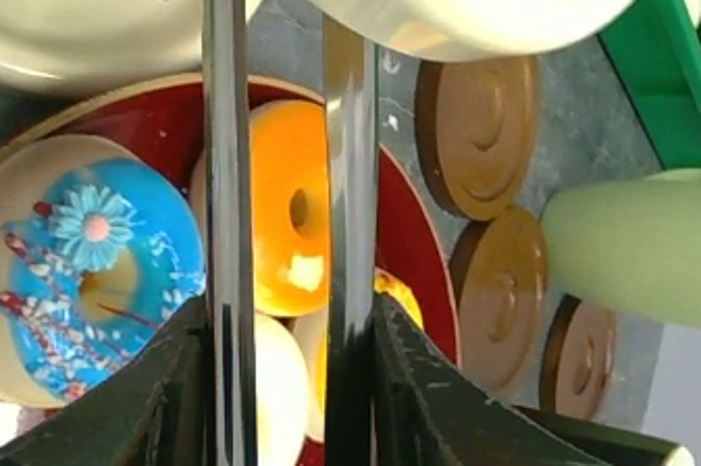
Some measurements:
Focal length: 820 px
Would the pale green mug need a longer hook than the blue donut to pull it in to the camera? Yes.
Swinging the camera to the left, is the pale green mug lost from view earlier or later than the middle of the current shot? Earlier.
After img = np.fliplr(img), which side of the pale green mug is the blue donut on, right or left? Right.
Within the frame, could more equal-width items be lined up side by side to the right of the blue donut than to its left? Yes.
Which of the blue donut or the pale green mug could a straight wire from the camera reach only using the longer length? The pale green mug.
